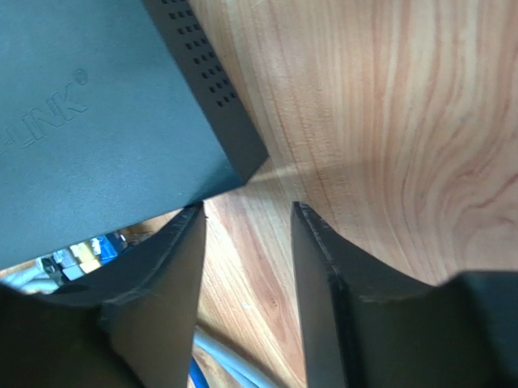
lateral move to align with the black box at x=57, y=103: left 67 mm
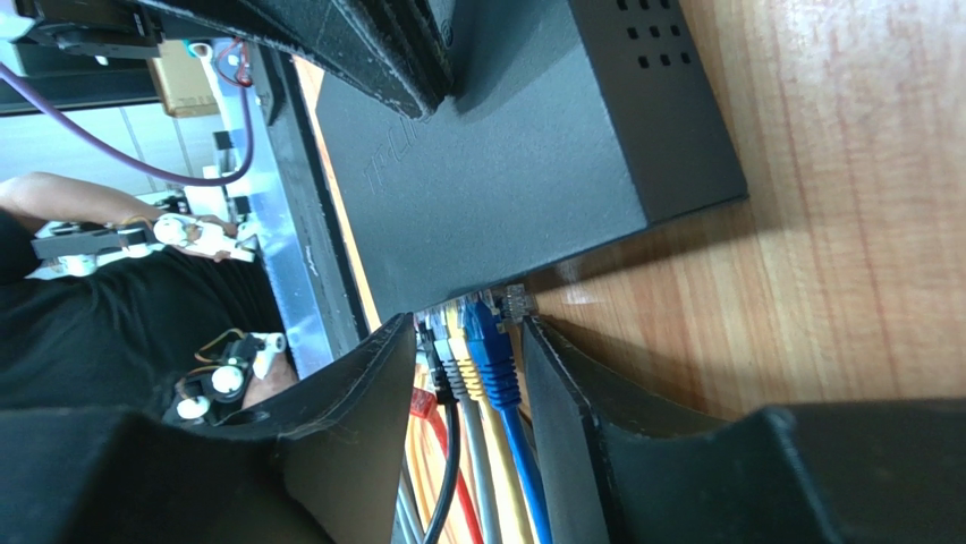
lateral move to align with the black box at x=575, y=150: right 17 mm
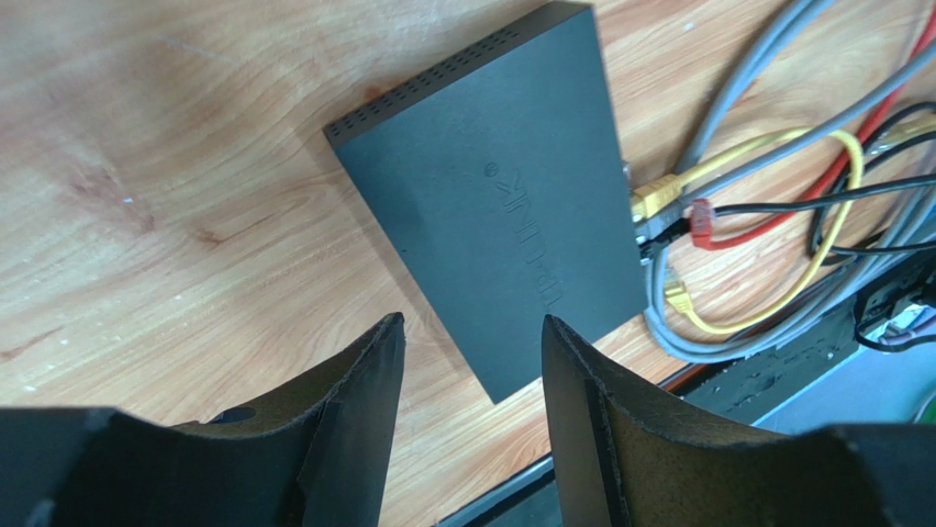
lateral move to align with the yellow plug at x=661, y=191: right 90 mm
